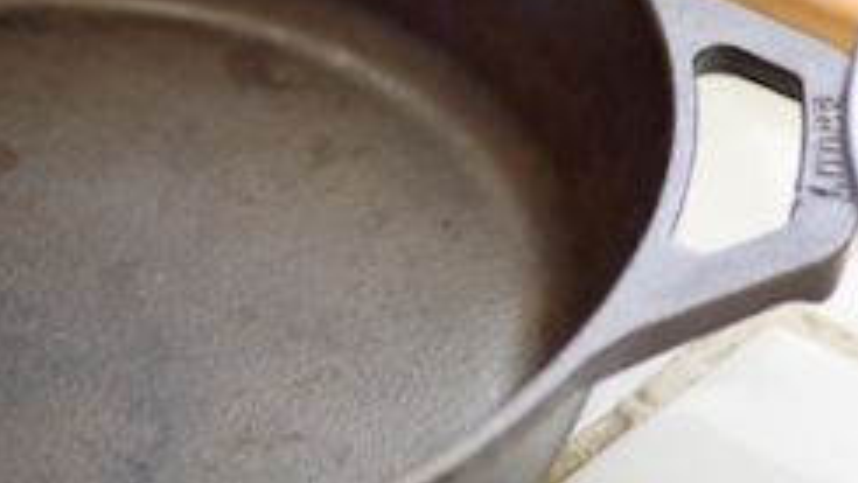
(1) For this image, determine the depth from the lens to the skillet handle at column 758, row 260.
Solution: 47.7 cm
